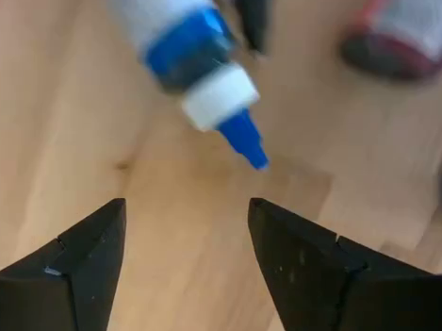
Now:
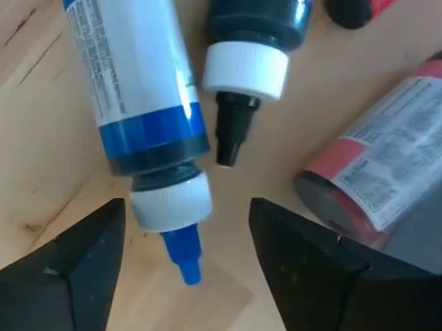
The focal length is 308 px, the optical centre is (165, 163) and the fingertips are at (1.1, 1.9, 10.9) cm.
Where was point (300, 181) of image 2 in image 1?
[346, 47]
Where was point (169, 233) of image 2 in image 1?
[225, 126]
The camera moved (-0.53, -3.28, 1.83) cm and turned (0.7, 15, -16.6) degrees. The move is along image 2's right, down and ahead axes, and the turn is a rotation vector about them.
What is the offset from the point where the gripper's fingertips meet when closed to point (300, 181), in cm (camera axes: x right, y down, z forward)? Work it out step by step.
Same point in image 1: (346, 47)
Lens distortion: small
Corrected for the turn = (346, 47) rotated by (-0.7, -15, 16.6) degrees = (272, 103)
Disparity in y = 103 - 181 = -78 px
Pixels from centre = 103 - 163 = -60 px
Depth = (focal length * move down - pixels from centre * move ahead) / disparity = (308 * (-3.28) - (-60) * 1.83) / (-78) = (-1010.24 - (-109.8)) / (-78) = -900.44 / (-78) = 11.5 cm
Right of the camera = (x - centre x) * depth / focal length = (300 - 165) * 11.5 / 308 = 5.0 cm
Down from the camera = (y - centre y) * depth / focal length = (181 - 163) * 11.5 / 308 = 0.7 cm
From the fingertips = (right, down, depth) - fingertips = (5.0, 0.7, 11.5) - (1.1, 1.9, 10.9) = (3.9, -1.2, 0.6) cm
Between the fingers? maybe
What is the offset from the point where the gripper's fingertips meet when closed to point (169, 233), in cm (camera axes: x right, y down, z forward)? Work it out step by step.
Same point in image 1: (225, 126)
Lens distortion: small
Corrected for the turn = (225, 126) rotated by (-0.7, -15, 16.6) degrees = (152, 137)
Disparity in y = 137 - 233 = -96 px
Pixels from centre = 137 - 163 = -26 px
Depth = (focal length * move down - pixels from centre * move ahead) / disparity = (308 * (-3.28) - (-26) * 1.83) / (-96) = (-1010.24 - (-47.58)) / (-96) = -962.66 / (-96) = 10.0 cm
Right of the camera = (x - centre x) * depth / focal length = (169 - 165) * 10.0 / 308 = 0.1 cm
Down from the camera = (y - centre y) * depth / focal length = (233 - 163) * 10.0 / 308 = 2.3 cm
From the fingertips = (right, down, depth) - fingertips = (0.1, 2.3, 10.0) - (1.1, 1.9, 10.9) = (-1.0, 0.4, -0.9) cm
Between the fingers? yes
